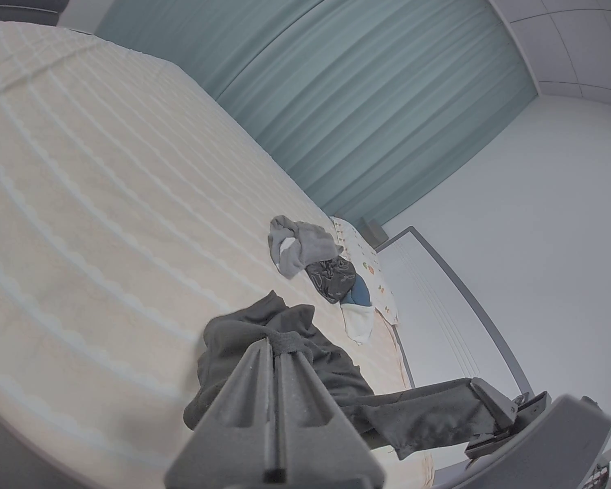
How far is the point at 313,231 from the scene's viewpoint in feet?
2.001

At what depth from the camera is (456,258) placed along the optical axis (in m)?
1.111

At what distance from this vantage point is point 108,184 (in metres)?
0.233

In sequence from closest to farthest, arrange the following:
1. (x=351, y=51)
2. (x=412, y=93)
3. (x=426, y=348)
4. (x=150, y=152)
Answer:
(x=150, y=152), (x=426, y=348), (x=351, y=51), (x=412, y=93)

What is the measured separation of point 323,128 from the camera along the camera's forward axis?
1441mm

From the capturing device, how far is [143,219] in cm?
26.6

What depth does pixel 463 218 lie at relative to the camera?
125.8 centimetres

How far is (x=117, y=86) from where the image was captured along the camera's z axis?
34.7 centimetres

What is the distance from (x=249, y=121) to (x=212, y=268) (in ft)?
4.734

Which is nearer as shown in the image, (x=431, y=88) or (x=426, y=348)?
(x=426, y=348)

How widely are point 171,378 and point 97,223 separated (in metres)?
0.221

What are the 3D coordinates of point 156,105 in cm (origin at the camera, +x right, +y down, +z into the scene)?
(-44.2, -42.7, 46.4)

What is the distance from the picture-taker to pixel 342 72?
1235 millimetres

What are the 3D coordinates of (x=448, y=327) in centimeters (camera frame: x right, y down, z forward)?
(68.6, 39.0, 87.9)

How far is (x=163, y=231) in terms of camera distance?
29.0 cm

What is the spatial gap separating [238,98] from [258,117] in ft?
0.687

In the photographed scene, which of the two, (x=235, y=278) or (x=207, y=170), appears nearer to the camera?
(x=235, y=278)

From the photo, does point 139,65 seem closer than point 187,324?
No

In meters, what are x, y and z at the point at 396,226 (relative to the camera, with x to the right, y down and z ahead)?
(0.771, -0.147, 1.724)

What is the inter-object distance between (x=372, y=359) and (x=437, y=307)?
0.556 metres

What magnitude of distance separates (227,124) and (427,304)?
1.405 meters

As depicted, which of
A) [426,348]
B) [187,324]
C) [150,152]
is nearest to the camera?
[187,324]

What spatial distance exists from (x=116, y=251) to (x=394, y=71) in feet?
6.139
